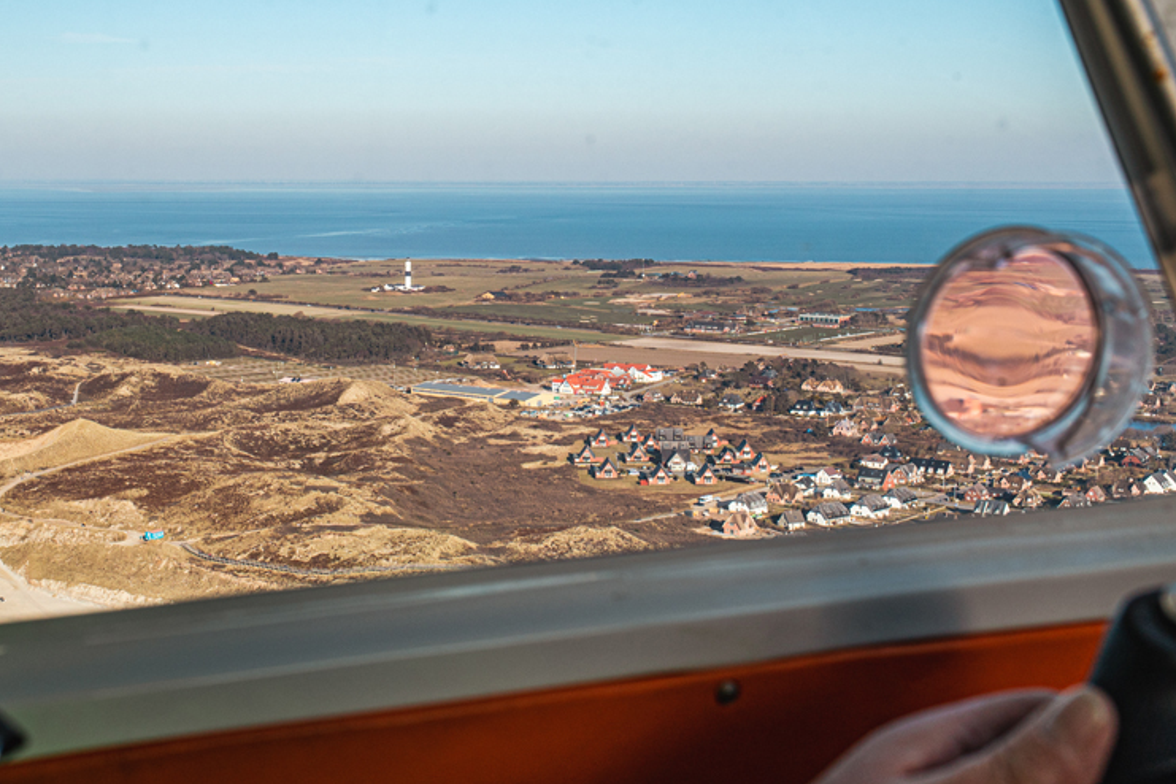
Distance (the window frame located at (x=708, y=581), the mirror housing located at (x=1029, y=345)) ... 22 cm
estimated depth of pixel (x=537, y=343) ... 100 cm
lens-to-mirror housing distance ... 66 cm
the window frame distance from viewpoint ... 71 cm
